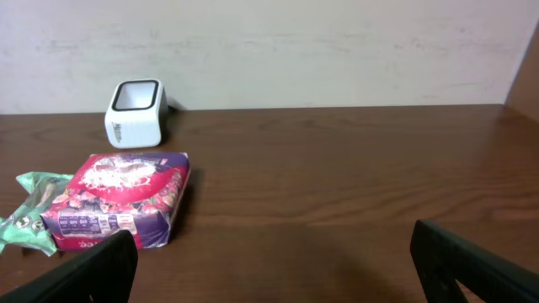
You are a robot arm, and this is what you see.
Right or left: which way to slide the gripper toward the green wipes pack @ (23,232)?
In the photo, the green wipes pack @ (23,232) is found to the left of the gripper.

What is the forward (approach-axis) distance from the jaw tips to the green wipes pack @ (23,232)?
Along where the gripper points, the separation between its tips and the green wipes pack @ (23,232) is 139 millimeters.

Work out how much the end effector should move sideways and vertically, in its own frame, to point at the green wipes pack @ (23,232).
The alignment correction needed for the green wipes pack @ (23,232) in the end effector's frame is 245 millimeters to the left and 117 millimeters down.

